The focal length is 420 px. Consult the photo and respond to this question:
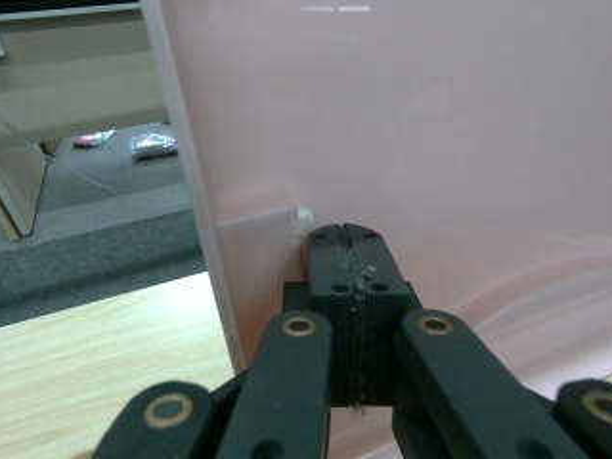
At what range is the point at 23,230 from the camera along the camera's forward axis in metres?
1.451

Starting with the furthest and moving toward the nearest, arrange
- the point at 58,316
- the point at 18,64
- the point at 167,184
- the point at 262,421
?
the point at 167,184, the point at 18,64, the point at 58,316, the point at 262,421

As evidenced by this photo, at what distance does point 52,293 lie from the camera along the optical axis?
123.9 cm

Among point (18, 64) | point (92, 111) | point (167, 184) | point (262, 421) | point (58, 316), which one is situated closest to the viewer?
point (262, 421)

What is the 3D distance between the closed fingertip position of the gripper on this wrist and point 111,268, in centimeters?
136.1

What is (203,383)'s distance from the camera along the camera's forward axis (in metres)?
0.290

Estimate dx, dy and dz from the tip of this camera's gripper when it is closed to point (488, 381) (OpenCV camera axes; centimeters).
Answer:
(1.5, 1.3, -5.7)

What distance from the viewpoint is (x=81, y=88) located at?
126.9 centimetres

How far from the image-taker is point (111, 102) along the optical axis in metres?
1.321

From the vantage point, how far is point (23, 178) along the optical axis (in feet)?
5.034

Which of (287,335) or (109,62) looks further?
(109,62)

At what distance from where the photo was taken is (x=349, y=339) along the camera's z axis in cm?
8.1

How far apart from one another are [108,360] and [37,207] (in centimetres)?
156.6

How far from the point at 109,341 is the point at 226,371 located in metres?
0.099

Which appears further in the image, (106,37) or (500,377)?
(106,37)

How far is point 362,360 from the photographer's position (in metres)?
0.081

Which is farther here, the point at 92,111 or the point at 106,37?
the point at 92,111

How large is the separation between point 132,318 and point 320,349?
0.313 metres

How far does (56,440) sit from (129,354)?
2.71 inches

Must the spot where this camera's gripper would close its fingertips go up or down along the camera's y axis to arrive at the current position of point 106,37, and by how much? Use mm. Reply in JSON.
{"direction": "up", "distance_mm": 569}

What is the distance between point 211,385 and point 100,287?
3.657 feet

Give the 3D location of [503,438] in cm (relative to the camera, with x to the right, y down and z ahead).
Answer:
(2.3, 2.4, 4.7)

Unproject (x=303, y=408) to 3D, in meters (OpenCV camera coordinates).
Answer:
(0.000, 0.023, 0.054)

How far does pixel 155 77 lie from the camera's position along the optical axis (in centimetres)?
132.0

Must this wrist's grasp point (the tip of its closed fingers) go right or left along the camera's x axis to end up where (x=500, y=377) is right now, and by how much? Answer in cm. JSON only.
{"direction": "right", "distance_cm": 1.7}

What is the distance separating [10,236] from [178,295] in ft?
4.650

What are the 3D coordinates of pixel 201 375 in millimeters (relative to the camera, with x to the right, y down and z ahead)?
(-74, 104, 295)
